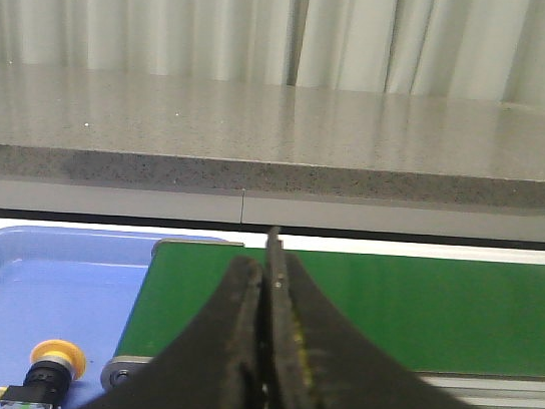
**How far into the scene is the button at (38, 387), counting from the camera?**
12.6 inches

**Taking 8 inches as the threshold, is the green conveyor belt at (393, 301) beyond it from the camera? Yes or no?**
Yes

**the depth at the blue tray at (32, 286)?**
18.3 inches

